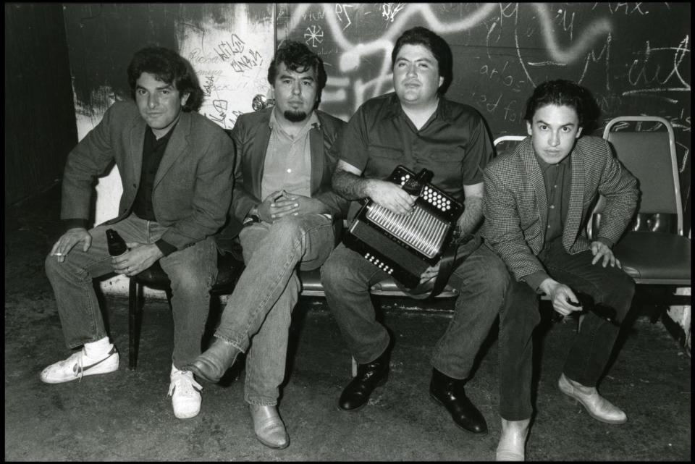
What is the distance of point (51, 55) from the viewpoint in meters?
6.81

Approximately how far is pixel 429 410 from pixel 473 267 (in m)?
0.84

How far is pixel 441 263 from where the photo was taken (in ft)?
9.86

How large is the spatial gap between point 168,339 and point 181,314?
2.58 ft

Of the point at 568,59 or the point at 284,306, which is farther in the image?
the point at 568,59

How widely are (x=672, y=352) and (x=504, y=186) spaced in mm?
1847

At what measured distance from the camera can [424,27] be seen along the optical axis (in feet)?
12.1

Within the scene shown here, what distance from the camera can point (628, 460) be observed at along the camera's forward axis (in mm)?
2756

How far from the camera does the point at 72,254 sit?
318cm

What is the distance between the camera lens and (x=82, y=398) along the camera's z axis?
312cm

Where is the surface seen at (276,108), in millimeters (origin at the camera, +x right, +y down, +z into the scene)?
(-451, -783, 3531)

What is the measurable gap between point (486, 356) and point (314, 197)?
155cm

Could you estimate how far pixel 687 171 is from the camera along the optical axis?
4109 millimetres

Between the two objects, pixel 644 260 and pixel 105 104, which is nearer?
pixel 644 260

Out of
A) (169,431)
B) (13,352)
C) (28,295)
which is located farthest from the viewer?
(28,295)

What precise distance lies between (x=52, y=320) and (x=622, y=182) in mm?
3892

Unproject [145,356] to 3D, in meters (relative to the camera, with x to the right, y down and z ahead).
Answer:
(-1.29, 0.80, 3.56)

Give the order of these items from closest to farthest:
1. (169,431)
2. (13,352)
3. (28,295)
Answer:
(169,431)
(13,352)
(28,295)

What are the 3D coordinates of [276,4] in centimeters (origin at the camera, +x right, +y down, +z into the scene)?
(-49, -155, 381)

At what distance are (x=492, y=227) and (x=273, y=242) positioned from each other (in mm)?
1206

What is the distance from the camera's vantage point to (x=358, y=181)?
125 inches

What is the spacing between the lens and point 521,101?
3.98m
